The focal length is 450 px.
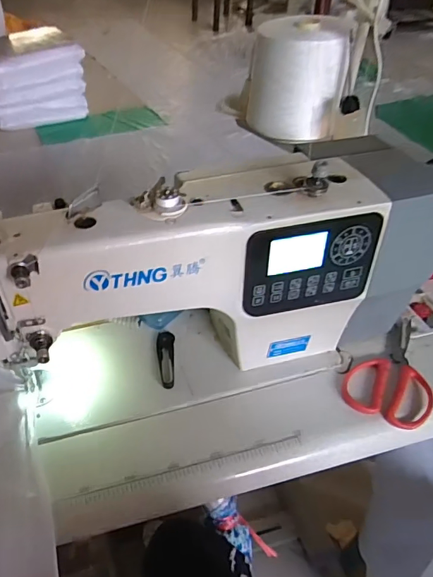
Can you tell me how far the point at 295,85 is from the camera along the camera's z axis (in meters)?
0.81

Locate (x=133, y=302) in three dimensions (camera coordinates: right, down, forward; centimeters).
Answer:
(-8.8, 1.5, 46.6)

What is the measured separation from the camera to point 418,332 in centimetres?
67.0

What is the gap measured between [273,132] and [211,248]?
463 millimetres

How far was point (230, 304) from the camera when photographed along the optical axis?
0.50m

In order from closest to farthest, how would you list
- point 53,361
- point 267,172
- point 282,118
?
point 267,172 < point 53,361 < point 282,118

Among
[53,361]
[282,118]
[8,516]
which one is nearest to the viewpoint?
[8,516]

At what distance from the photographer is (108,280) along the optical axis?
1.447 ft

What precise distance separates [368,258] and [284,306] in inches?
4.07

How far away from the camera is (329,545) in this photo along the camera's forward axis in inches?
43.22

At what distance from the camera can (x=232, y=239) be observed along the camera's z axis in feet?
1.50

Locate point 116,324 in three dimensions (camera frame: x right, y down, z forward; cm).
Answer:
(-14.8, 5.3, 65.1)

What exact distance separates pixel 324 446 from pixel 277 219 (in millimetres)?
272

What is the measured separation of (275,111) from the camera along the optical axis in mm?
840

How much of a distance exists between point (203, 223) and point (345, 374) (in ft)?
0.98

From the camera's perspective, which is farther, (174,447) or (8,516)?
(174,447)

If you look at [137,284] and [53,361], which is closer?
[137,284]

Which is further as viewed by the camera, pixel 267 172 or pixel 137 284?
pixel 267 172

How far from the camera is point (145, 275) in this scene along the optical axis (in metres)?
0.45

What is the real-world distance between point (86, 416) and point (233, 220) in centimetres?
29.8

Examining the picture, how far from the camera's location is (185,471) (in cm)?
48.7

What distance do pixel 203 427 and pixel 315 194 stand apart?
0.923 ft

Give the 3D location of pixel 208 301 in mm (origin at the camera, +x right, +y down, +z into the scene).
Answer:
(-9, 15, 496)
